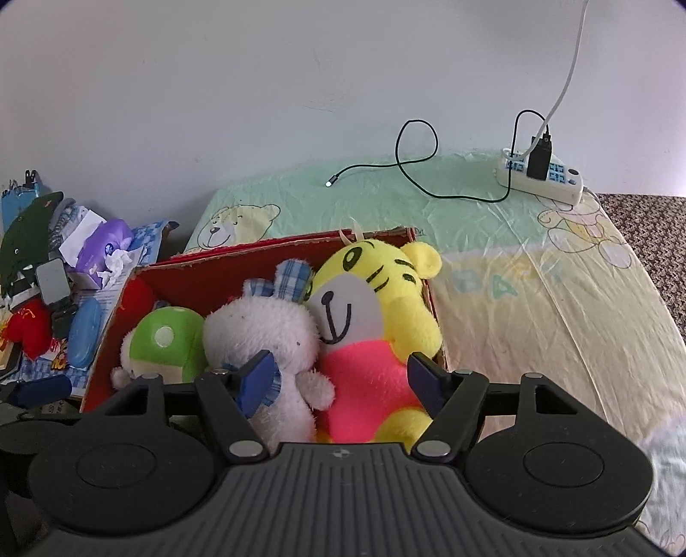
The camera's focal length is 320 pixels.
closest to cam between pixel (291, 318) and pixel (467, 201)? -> pixel (291, 318)
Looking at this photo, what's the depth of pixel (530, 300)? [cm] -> roughly 35 cm
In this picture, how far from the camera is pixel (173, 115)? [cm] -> roughly 52 cm
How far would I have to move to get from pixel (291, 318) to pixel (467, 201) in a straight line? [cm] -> roughly 41 cm
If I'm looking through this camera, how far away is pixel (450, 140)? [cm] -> roughly 59 cm
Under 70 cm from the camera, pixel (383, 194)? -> yes
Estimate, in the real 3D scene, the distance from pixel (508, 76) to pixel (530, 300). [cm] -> roughly 45 cm
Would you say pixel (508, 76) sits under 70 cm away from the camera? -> yes
